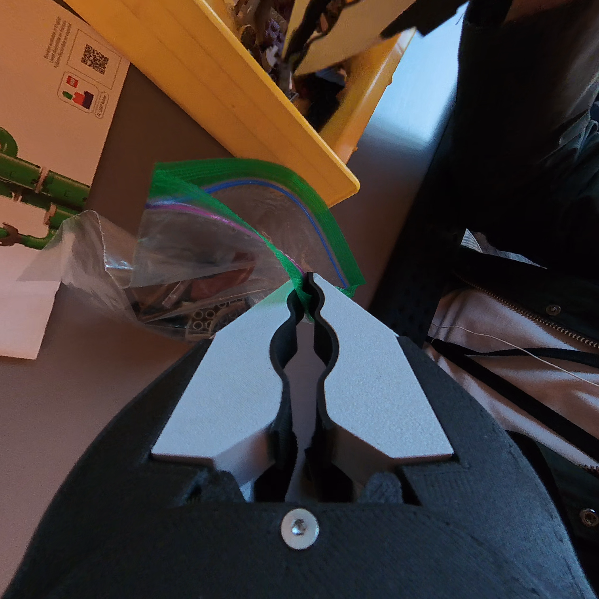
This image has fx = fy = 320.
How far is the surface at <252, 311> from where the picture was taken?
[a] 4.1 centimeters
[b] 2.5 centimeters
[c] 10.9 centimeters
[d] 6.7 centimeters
[c] 10.9 centimeters
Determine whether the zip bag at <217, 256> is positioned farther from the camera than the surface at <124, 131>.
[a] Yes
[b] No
[b] No
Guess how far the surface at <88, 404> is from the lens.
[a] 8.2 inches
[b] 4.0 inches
[a] 8.2 inches
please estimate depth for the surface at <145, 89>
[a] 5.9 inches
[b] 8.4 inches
[b] 8.4 inches
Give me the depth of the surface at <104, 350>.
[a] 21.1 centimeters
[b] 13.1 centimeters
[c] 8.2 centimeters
[a] 21.1 centimeters
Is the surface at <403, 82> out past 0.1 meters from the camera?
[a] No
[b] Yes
[b] Yes
